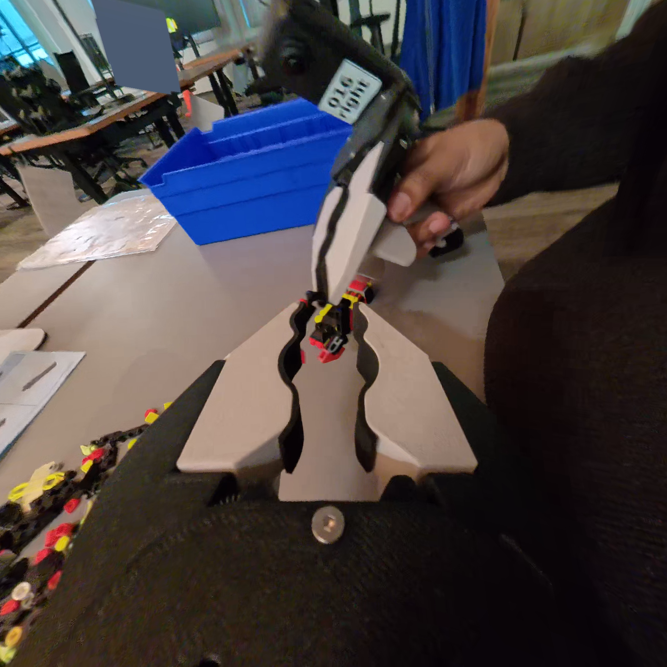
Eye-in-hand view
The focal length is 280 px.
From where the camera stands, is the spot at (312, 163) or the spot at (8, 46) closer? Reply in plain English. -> The nearer to the camera, of the spot at (312, 163) and the spot at (8, 46), is the spot at (312, 163).
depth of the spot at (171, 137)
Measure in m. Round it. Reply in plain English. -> Looking through the camera, the spot at (171, 137) is about 2.59 m away.
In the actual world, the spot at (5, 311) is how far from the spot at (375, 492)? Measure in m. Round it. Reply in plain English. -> The spot at (375, 492) lies at a distance from the spot at (5, 311) of about 0.58 m.
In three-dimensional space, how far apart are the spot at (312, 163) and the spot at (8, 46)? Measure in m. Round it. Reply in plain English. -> Straight-line distance, the spot at (312, 163) to the spot at (8, 46): 7.83 m.
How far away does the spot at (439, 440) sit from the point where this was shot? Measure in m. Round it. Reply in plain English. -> Judging by eye, the spot at (439, 440) is 0.07 m from the camera.
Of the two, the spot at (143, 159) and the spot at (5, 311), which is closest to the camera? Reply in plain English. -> The nearer to the camera, of the spot at (143, 159) and the spot at (5, 311), is the spot at (5, 311).
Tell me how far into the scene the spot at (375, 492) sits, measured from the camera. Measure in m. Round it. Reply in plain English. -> The distance between the camera and the spot at (375, 492) comes out to 0.17 m.
